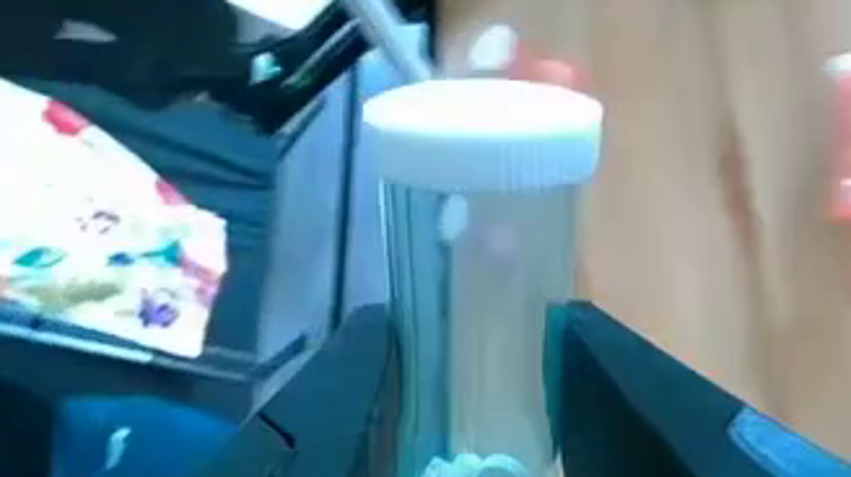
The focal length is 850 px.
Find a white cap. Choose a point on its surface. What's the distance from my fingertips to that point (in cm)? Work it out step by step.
Where the fingertips would meet: at (483, 340), depth ~ 10.9 cm
White cap: at (473, 133), depth ~ 8.5 cm
Forward = object depth - fingertip depth = 8.5 - 10.9 = -2.4 cm
Right of the fingertips ~ -0.3 cm
Down from the fingertips ~ -2.5 cm
Distance = sqrt(forward**2 + right**2 + down**2) = sqrt((-2.4)**2 + (-0.3)**2 + (-2.5)**2) = 3.5 cm
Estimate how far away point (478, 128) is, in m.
0.085
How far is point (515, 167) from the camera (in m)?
0.085
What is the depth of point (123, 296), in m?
2.105
